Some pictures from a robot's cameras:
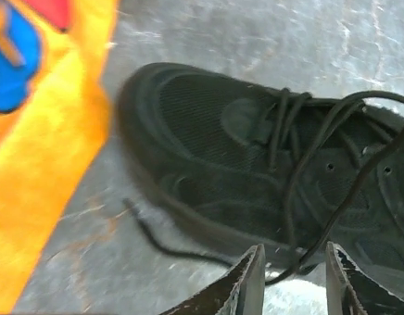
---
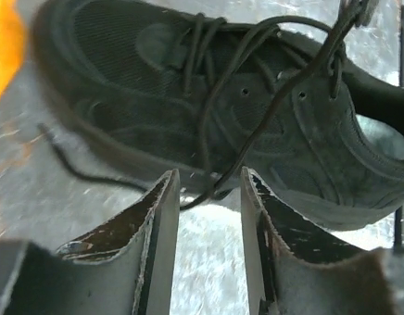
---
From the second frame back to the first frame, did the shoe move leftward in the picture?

No.

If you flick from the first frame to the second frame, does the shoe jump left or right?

Left.

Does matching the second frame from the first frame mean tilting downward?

Yes.

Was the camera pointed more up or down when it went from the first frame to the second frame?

Down.

